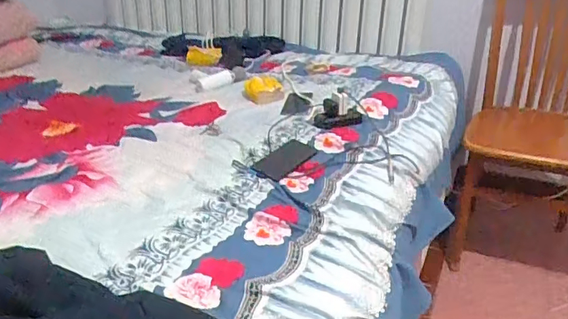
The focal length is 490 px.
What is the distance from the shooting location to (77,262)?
0.730m

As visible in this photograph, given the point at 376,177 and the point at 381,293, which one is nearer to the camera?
the point at 381,293

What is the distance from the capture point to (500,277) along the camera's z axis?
1.500 m

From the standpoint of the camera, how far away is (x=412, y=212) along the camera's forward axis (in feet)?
3.311

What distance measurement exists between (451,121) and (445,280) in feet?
1.536

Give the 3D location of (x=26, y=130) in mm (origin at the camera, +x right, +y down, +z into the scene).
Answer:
(-602, -67, 1149)

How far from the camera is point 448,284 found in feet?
4.749

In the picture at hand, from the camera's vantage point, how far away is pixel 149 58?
5.118 ft

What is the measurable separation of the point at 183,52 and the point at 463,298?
113.4 cm

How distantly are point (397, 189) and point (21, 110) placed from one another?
94.1 cm

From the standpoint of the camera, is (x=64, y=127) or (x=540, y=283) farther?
(x=540, y=283)

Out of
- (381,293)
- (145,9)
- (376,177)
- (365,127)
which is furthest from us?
(145,9)

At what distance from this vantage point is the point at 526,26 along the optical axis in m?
1.926

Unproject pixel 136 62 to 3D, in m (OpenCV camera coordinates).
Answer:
(-0.465, -0.305, 1.549)

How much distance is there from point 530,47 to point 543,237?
2.601ft

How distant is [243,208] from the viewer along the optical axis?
36.19 inches

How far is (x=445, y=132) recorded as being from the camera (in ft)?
4.721

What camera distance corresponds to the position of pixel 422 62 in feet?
5.329

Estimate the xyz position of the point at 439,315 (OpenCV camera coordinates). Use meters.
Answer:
(0.422, 0.424, 1.339)

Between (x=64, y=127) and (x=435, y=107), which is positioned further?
(x=435, y=107)

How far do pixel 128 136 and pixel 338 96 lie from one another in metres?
0.501

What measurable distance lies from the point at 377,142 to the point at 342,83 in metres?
0.328

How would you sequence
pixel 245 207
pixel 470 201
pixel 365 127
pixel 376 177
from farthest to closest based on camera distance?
pixel 470 201
pixel 365 127
pixel 376 177
pixel 245 207
